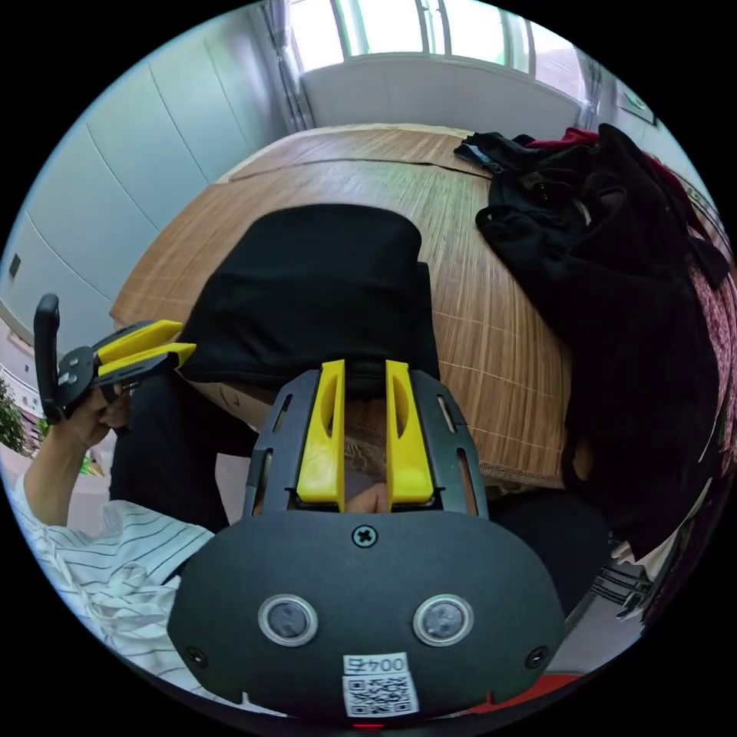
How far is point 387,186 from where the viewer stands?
1.638ft

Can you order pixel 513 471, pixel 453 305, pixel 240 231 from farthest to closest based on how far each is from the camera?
1. pixel 240 231
2. pixel 453 305
3. pixel 513 471

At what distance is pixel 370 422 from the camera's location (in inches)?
11.32

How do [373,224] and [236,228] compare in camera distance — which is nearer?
[373,224]

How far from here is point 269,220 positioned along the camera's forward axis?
0.303 meters

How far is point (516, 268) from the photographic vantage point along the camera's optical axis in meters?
0.341

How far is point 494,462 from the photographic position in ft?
0.805

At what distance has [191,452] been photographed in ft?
1.167

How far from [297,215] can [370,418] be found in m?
0.349

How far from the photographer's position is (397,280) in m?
0.243

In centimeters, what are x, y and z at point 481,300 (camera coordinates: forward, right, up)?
(33.5, 19.7, 12.6)

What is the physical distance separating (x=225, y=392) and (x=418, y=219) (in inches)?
22.05

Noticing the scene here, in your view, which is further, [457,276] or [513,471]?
[457,276]

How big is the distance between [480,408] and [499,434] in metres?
0.046

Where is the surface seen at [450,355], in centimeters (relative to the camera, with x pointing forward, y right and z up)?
(30.8, 12.1, 2.6)

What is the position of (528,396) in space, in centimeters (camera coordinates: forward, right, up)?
(27.3, 24.2, -3.6)

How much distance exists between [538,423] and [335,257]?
1.221ft

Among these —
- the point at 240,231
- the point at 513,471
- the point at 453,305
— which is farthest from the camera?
the point at 240,231

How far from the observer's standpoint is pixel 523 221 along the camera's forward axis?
0.344 m

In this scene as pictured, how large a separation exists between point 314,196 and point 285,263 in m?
0.472

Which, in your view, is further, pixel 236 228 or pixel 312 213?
pixel 236 228

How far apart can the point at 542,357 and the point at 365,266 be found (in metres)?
0.319

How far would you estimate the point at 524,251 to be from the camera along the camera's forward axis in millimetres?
330
